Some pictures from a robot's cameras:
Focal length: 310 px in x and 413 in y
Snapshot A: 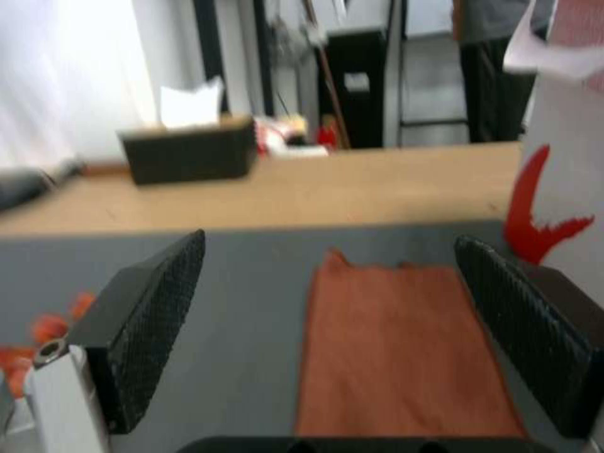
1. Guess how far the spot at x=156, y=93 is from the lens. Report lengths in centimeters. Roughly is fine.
Approximately 89 cm.
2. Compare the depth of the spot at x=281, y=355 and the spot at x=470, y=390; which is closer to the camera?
The spot at x=470, y=390.
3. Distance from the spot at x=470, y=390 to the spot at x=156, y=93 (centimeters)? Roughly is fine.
Approximately 94 cm.
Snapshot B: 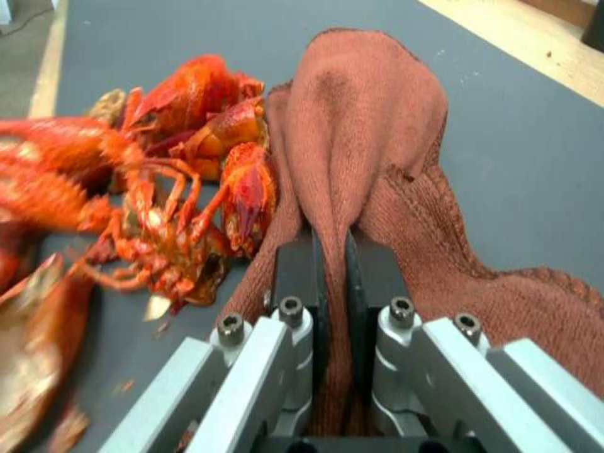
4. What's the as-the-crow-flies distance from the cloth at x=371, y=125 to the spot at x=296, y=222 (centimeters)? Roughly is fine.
Approximately 5 cm.
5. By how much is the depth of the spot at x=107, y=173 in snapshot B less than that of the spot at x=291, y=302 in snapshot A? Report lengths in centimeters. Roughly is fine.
23 cm.
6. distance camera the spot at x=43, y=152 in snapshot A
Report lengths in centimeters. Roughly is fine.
Approximately 102 cm.
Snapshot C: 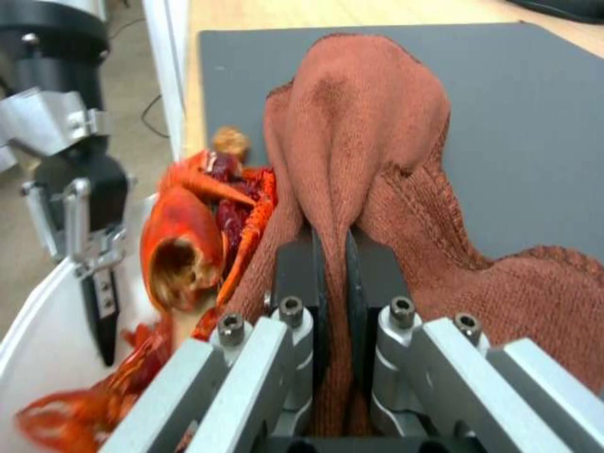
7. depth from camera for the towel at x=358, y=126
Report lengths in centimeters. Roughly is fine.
Approximately 13 cm.
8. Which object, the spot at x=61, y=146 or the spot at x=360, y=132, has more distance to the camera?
The spot at x=61, y=146.
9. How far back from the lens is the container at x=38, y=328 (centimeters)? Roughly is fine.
Approximately 20 cm.
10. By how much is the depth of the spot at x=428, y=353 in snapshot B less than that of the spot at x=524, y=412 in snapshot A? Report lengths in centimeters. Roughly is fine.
15 cm.
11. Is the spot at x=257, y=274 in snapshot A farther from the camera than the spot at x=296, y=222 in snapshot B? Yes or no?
Yes.
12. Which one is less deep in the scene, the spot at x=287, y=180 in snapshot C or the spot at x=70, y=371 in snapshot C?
The spot at x=287, y=180 in snapshot C.
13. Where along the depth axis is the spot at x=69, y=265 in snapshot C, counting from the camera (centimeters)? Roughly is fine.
Approximately 22 cm.
